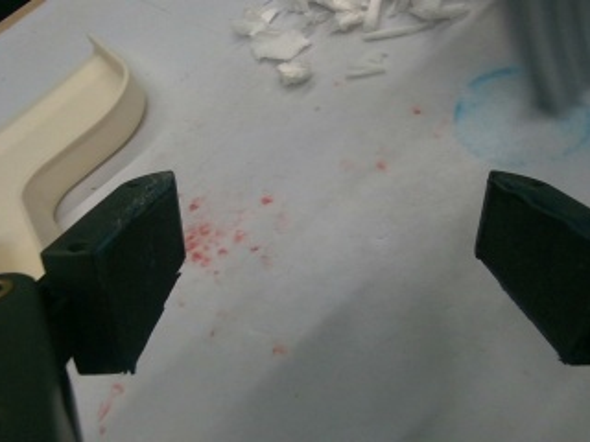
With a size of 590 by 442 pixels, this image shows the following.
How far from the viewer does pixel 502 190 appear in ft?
0.290

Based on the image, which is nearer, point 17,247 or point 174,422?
point 174,422

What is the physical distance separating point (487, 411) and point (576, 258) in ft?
0.168

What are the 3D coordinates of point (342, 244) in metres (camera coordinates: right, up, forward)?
(0.016, -0.008, 0.137)

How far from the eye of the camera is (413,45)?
0.178 metres

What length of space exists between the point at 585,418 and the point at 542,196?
5.6 centimetres

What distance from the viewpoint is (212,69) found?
0.217m

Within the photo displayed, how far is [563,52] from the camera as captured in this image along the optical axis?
0.150 meters

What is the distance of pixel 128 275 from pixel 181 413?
6.9 centimetres

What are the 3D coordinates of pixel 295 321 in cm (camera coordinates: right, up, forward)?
(0.0, -3.2, 12.8)

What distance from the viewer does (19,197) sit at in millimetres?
171

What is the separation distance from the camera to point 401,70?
0.563ft

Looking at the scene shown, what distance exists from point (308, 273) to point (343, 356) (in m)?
0.030

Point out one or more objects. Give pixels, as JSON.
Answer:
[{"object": "dustpan", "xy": [21, 174]}]

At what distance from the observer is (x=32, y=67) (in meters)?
0.290

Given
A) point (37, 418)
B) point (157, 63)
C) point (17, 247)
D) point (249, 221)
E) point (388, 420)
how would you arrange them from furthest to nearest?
point (157, 63)
point (17, 247)
point (249, 221)
point (388, 420)
point (37, 418)

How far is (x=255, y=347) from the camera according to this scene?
128 mm

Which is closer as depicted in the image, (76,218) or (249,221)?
(249,221)
